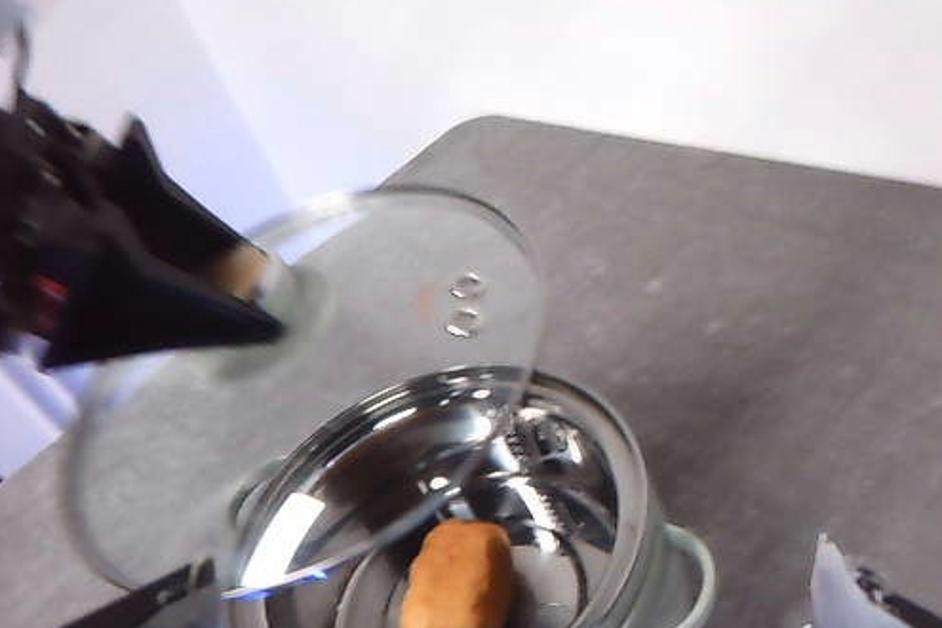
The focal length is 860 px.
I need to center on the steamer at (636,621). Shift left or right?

right

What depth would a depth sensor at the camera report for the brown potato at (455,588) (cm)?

47.0

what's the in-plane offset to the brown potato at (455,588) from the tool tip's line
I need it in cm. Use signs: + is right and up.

-3.7, -18.6

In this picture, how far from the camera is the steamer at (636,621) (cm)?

41.0

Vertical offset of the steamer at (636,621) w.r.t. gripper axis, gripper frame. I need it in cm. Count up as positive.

-16.7

